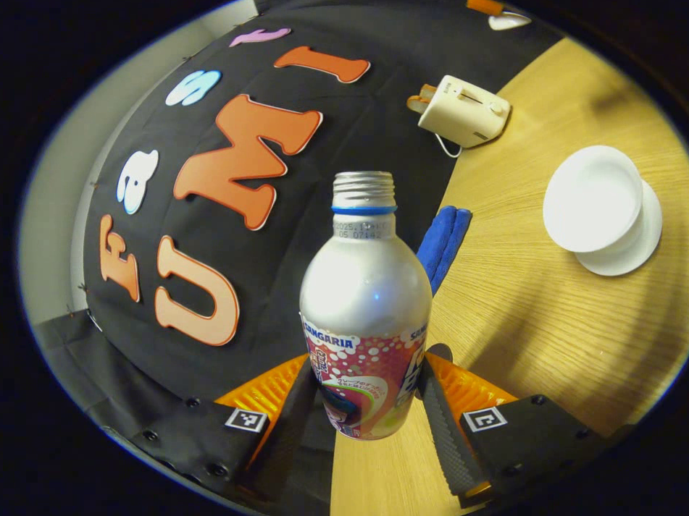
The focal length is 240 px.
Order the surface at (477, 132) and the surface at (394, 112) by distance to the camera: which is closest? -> The surface at (477, 132)
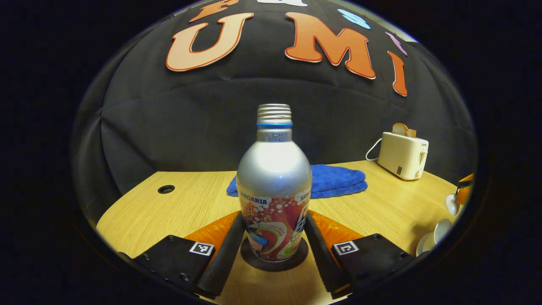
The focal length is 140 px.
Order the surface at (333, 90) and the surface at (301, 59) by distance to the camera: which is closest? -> The surface at (301, 59)
